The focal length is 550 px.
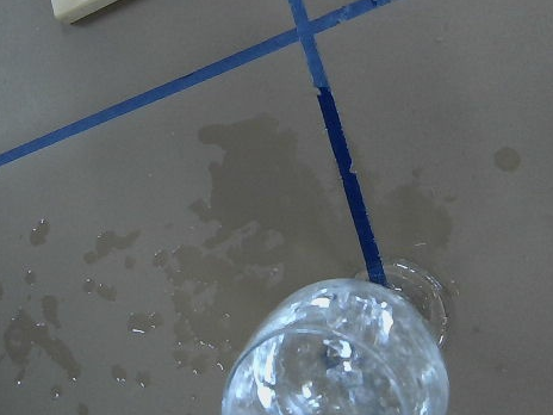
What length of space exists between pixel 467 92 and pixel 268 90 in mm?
132

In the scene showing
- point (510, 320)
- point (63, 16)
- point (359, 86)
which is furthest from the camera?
point (63, 16)

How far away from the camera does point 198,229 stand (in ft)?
1.340

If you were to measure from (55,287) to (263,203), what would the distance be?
197mm

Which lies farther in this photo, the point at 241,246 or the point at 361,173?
the point at 241,246

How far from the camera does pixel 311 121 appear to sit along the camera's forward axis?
1.250 feet

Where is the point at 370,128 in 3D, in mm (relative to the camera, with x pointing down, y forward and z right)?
(-53, 368, 62)

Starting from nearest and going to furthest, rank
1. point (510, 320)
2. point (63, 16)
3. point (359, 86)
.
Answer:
point (510, 320) < point (359, 86) < point (63, 16)

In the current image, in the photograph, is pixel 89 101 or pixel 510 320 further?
pixel 89 101

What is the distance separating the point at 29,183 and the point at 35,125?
0.049 meters

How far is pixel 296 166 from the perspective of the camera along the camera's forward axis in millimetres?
384

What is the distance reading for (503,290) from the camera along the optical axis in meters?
0.343

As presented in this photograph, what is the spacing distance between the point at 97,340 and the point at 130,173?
0.447ft

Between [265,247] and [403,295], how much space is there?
0.322ft

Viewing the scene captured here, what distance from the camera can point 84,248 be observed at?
1.449 ft

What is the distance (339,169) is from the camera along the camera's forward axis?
37.5cm

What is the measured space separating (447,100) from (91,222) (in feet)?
0.930

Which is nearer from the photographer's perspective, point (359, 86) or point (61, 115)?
point (359, 86)

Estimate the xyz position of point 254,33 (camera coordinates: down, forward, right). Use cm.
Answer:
(-12.6, 39.5, -1.6)

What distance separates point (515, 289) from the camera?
0.341m

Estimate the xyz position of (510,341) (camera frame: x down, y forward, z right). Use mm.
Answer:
(80, 342, 139)

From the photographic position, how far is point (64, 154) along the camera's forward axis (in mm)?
448

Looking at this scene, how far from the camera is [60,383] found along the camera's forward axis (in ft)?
1.470
